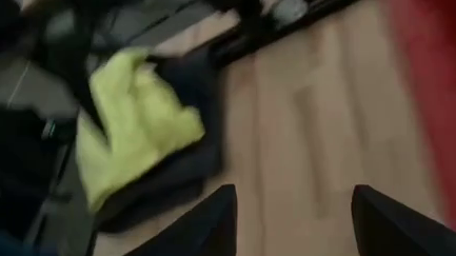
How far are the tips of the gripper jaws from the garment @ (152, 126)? about 436 mm
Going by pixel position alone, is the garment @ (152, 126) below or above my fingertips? above
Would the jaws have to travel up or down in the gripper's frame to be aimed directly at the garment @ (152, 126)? down
